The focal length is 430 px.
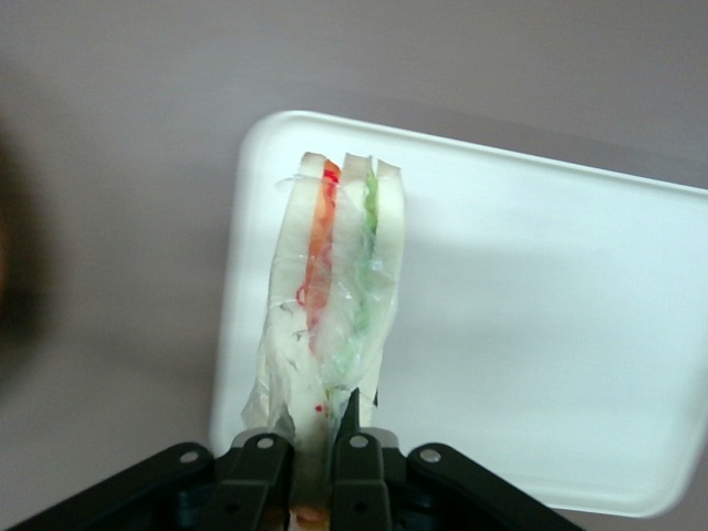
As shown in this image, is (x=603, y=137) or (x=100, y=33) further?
(x=603, y=137)

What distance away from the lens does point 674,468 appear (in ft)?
1.142

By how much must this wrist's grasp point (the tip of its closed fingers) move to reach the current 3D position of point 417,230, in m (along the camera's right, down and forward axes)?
(0.054, -0.080, 0.134)

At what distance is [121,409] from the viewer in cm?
31.6

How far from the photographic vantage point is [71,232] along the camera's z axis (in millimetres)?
286

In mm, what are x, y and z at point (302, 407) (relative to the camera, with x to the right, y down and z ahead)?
(-16, 40, 127)

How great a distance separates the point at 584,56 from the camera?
0.279 meters

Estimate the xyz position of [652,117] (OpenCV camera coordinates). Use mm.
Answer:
(200, -104, 289)

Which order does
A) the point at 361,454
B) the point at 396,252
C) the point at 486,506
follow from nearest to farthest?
the point at 486,506 → the point at 361,454 → the point at 396,252

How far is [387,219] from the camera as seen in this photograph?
0.152m

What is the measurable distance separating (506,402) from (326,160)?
0.247 meters

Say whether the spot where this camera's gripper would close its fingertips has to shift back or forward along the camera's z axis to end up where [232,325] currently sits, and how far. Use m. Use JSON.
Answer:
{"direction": "forward", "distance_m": 0.141}

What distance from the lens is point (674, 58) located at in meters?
0.282

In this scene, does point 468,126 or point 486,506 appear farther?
point 468,126

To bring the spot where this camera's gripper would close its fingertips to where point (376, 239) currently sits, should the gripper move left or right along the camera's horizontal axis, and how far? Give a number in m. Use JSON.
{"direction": "right", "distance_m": 0.019}

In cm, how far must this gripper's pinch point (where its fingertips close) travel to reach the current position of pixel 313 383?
3.9

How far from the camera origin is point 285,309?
0.455 ft

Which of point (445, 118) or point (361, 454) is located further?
point (445, 118)

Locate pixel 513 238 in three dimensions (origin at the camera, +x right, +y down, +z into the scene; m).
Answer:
(0.110, -0.023, 0.302)

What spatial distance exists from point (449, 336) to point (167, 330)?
204 millimetres

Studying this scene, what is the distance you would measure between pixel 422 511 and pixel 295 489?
0.036m

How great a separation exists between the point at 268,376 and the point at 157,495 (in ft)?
0.158

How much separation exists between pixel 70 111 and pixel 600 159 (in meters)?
0.351

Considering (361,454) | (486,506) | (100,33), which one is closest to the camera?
(486,506)

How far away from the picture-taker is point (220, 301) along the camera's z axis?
0.993 feet

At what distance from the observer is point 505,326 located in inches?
12.43

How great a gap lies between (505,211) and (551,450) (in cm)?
19.7
